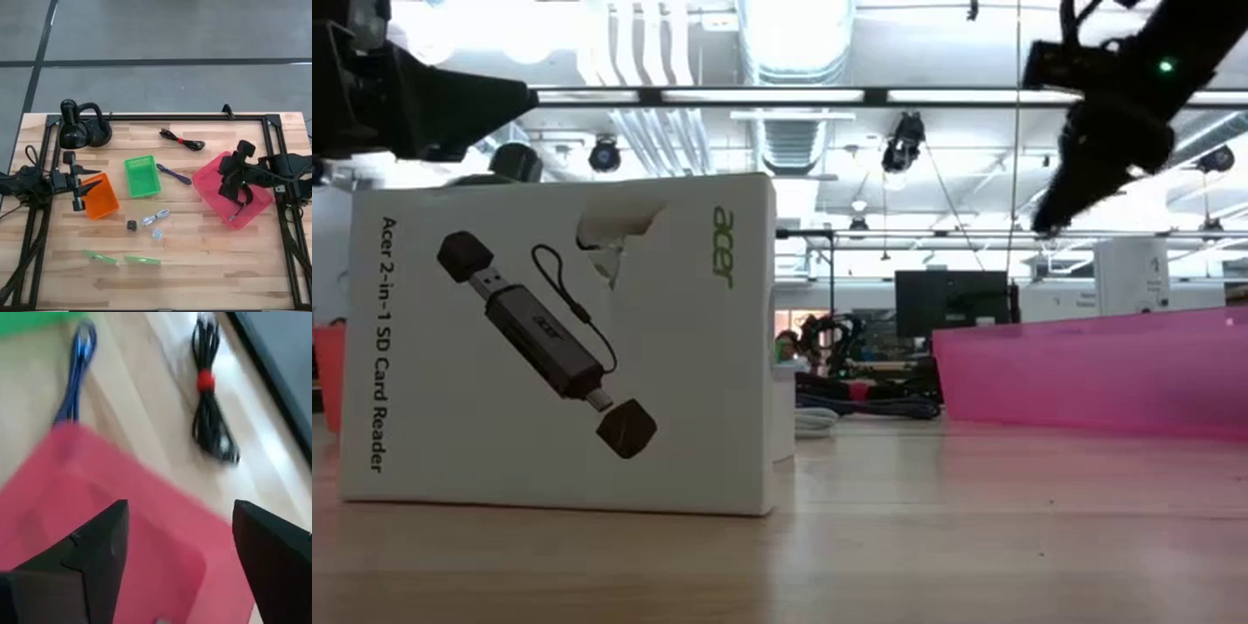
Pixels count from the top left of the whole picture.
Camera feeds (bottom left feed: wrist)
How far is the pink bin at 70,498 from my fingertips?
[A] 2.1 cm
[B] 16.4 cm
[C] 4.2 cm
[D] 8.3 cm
[B] 16.4 cm
